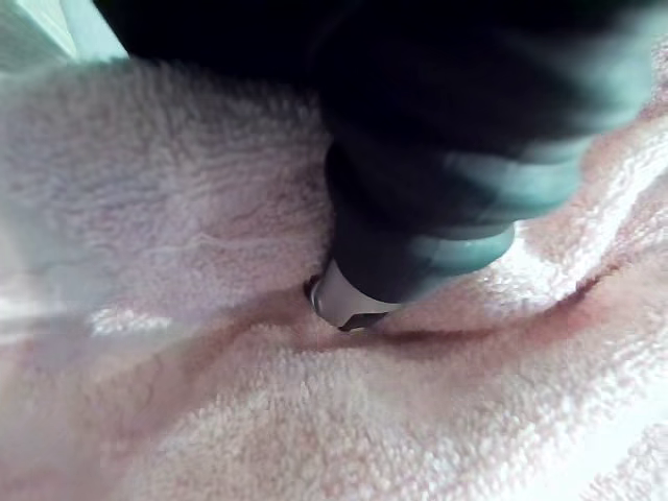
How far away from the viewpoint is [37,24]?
0.437 ft

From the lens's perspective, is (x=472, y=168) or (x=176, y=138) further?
(x=176, y=138)

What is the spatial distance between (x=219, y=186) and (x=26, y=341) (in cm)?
8.9

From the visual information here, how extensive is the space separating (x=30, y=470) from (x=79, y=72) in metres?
0.12

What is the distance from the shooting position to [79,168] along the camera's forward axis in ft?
0.28

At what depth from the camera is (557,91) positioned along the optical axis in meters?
0.04

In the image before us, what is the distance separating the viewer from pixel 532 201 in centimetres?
6.0

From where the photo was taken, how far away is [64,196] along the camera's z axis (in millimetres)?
88

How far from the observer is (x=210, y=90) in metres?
0.08

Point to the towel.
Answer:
(209, 398)

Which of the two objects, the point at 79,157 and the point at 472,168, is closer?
the point at 472,168

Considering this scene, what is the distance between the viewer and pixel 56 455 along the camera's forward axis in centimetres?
9.6

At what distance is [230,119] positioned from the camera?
7.8 centimetres

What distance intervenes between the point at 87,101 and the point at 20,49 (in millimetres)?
100

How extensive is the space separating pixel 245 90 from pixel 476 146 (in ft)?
0.18

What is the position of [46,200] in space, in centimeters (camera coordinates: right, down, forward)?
(-8.3, -1.6, 8.9)

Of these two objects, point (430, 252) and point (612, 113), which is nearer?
point (612, 113)

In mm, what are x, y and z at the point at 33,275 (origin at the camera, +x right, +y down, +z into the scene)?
(-96, 5, 98)
